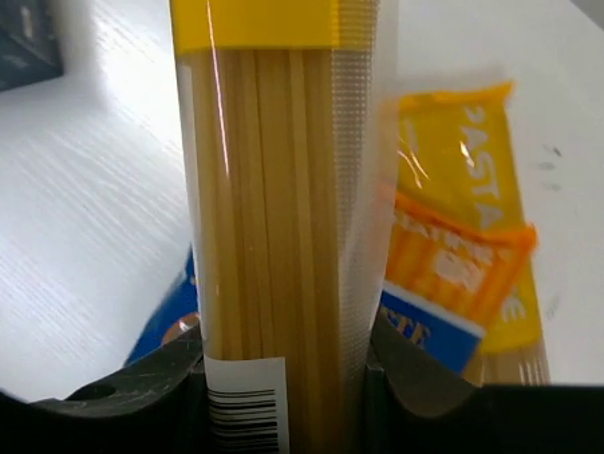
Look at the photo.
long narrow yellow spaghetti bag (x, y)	268,165
